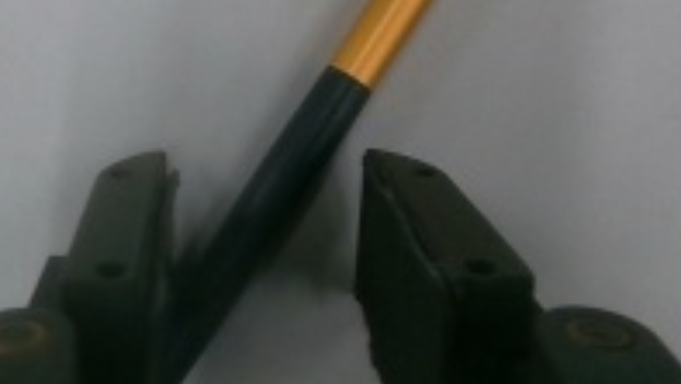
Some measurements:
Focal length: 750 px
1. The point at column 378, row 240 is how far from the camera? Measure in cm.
9.0 cm
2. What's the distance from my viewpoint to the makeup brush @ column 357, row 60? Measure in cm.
9.6 cm
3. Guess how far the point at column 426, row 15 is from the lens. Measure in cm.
11.5 cm
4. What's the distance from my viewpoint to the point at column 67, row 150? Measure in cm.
10.3 cm
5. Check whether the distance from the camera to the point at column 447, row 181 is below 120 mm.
Yes
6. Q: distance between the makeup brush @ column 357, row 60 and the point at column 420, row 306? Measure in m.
0.035 m
